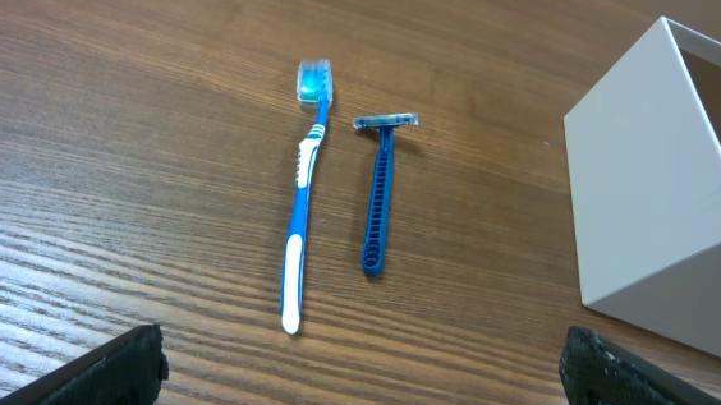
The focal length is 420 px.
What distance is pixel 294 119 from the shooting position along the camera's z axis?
0.275m

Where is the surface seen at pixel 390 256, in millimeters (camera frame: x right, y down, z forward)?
(17, 31, 239)

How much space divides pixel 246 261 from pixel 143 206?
0.060m

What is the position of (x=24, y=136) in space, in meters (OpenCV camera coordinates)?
(-0.175, -0.035, 0.217)

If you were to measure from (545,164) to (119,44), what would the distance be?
0.316 meters

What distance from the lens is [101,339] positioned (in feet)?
0.579

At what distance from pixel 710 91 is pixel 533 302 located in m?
0.230

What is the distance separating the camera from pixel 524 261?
0.265 metres

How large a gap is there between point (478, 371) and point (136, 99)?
25.0cm

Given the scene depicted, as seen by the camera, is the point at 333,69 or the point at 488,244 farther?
the point at 333,69

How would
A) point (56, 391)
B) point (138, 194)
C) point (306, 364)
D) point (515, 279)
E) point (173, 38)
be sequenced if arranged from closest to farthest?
point (56, 391)
point (306, 364)
point (138, 194)
point (515, 279)
point (173, 38)

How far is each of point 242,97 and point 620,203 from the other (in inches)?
9.69

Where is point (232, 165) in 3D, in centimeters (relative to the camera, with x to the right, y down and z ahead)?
(-7.5, -2.2, 24.2)

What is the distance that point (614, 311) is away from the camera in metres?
0.251

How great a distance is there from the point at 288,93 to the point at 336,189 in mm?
83

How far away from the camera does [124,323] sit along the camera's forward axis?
0.598ft

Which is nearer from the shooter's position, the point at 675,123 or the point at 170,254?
the point at 170,254

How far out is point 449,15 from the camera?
40.9cm

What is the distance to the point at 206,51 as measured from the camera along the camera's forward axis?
287mm

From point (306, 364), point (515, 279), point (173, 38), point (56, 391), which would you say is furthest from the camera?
point (173, 38)

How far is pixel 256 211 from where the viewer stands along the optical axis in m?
0.230

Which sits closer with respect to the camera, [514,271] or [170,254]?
[170,254]

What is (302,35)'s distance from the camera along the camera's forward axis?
0.328m
